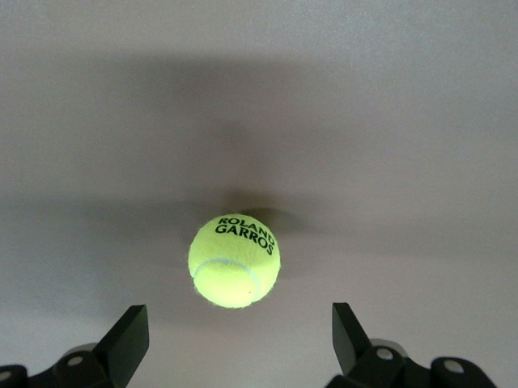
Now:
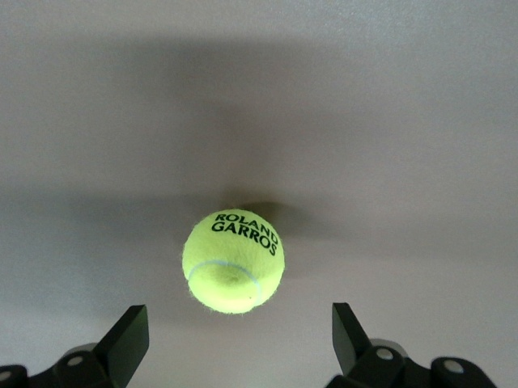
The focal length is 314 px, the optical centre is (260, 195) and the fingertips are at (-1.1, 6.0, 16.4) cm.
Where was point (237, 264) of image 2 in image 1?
[238, 262]
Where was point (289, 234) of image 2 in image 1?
[285, 237]
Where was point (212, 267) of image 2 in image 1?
[216, 264]
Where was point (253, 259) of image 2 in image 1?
[252, 258]
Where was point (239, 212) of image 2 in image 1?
[240, 216]
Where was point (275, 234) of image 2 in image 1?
[272, 236]
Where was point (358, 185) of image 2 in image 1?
[350, 191]
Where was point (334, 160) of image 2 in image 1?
[328, 169]
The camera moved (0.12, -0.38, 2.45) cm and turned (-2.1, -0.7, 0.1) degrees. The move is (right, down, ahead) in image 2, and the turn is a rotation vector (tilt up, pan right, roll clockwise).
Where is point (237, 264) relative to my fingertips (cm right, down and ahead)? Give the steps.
In image 1: (238, 262)
Lens distortion: small
With the camera's turn undone = (238, 262) rotated by (2.1, 0.7, -0.1) degrees = (242, 250)
Disparity in y = 250 - 264 = -14 px
Pixels from centre = 250 - 195 = 55 px
Depth = (focal length * move down - pixels from centre * move ahead) / disparity = (314 * (-0.38) - 55 * 2.45) / (-14) = (-119.32 - 134.75) / (-14) = -254.07 / (-14) = 18.1 cm
Right of the camera = (x - centre x) * depth / focal length = (237 - 260) * 18.1 / 314 = -1.3 cm
Down from the camera = (y - centre y) * depth / focal length = (264 - 195) * 18.1 / 314 = 4.0 cm
Offset = (right, down, depth) - fingertips = (-1.3, 4.0, 18.1) - (-1.1, 6.0, 16.4) = (-0.2, -2.0, 1.7) cm
If I closed now, would that point be between the fingertips? no
